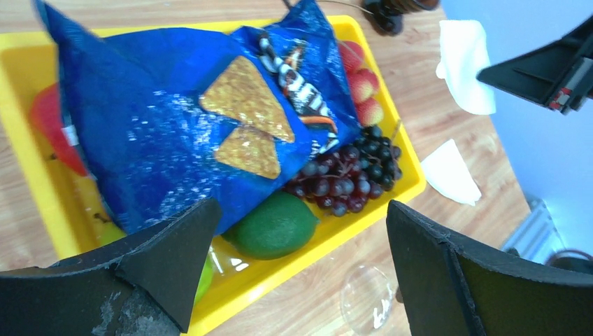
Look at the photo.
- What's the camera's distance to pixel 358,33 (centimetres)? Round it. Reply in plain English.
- 39cm, roughly.
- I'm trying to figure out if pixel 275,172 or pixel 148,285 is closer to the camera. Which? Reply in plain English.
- Pixel 148,285.
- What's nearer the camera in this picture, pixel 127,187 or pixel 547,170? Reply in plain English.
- Pixel 127,187 is the nearer one.
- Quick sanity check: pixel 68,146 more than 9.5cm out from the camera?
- yes
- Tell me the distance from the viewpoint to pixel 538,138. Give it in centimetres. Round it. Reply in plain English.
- Around 66cm.
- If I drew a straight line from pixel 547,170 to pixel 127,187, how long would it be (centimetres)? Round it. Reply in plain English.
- Estimated: 81cm.
